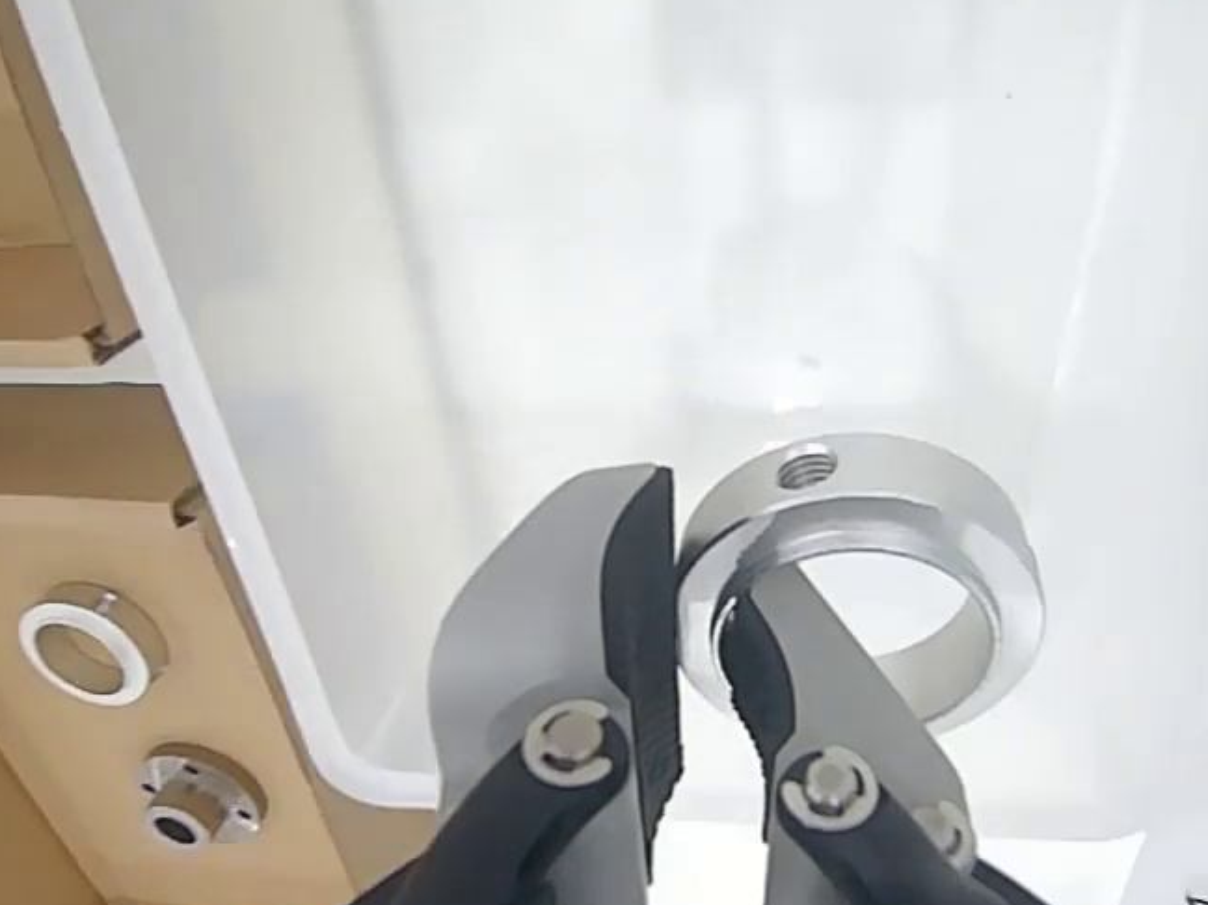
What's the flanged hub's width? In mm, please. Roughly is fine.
45 mm.

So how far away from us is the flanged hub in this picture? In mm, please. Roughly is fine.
365 mm.

